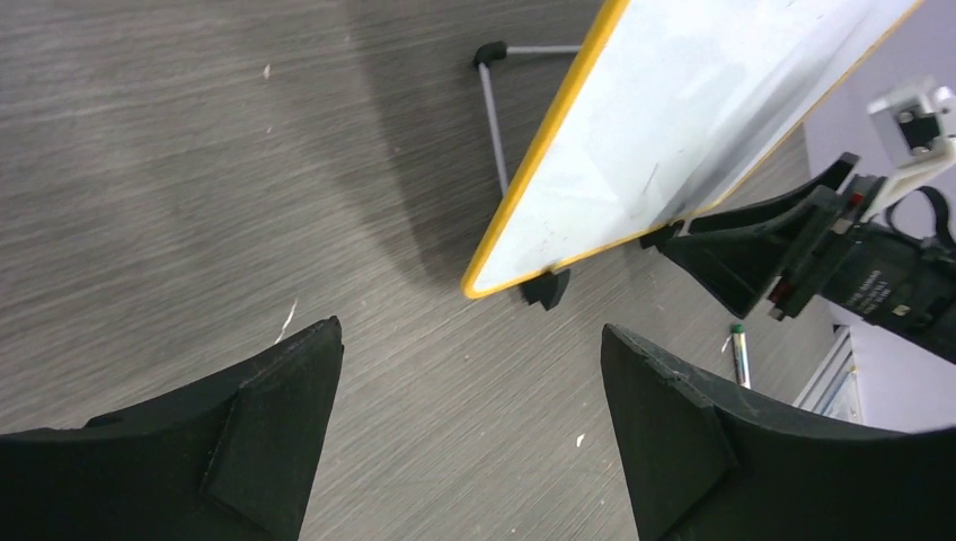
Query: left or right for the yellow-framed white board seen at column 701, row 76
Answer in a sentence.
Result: Relative to my fingers, the yellow-framed white board seen at column 701, row 76 is on my right.
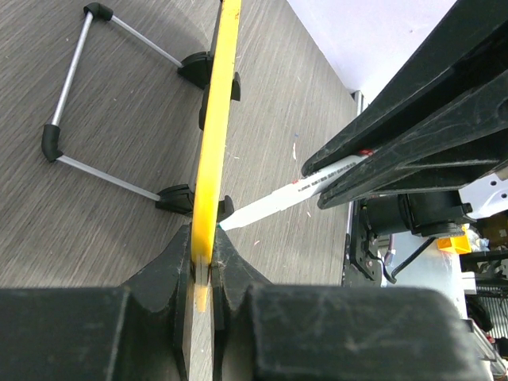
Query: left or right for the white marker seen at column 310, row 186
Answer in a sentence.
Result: Relative to my fingers, the white marker seen at column 310, row 186 is on my right.
